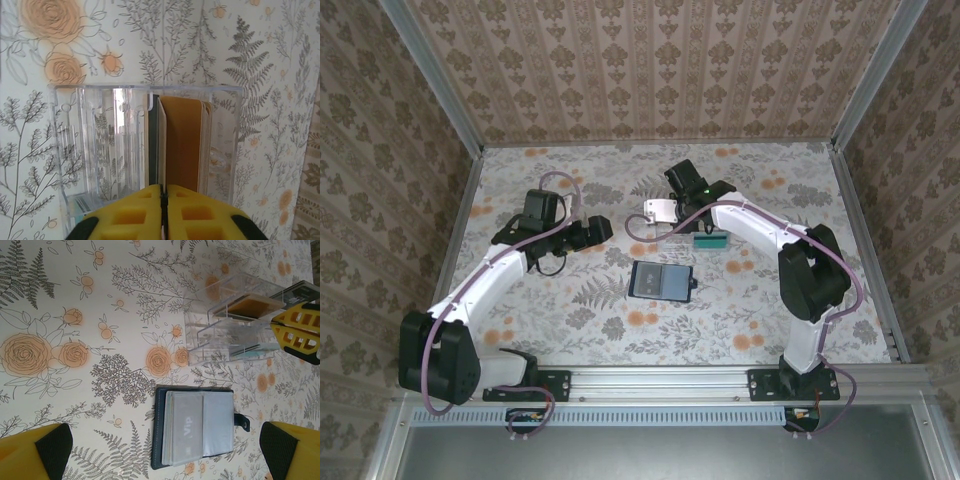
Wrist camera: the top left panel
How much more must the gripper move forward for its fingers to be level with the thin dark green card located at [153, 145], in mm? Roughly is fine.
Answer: 34 mm.
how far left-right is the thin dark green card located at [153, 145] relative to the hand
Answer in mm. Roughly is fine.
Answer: 6 mm to the left.
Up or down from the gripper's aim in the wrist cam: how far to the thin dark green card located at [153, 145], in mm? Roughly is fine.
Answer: 6 mm up.
